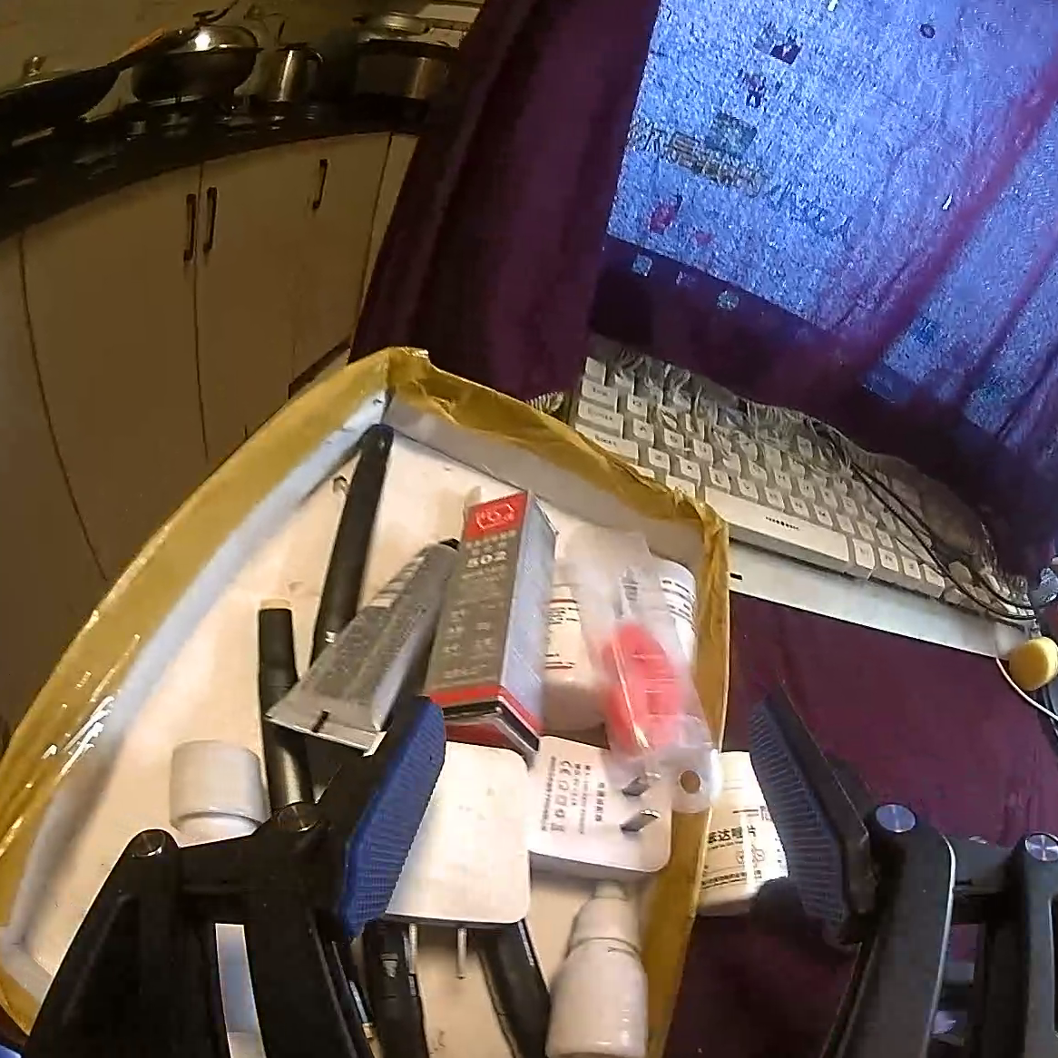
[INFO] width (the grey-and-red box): 3.4 cm
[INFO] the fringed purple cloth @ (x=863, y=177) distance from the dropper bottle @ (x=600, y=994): 37.9 cm
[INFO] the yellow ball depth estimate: 32.6 cm
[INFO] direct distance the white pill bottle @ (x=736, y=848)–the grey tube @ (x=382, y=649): 12.8 cm
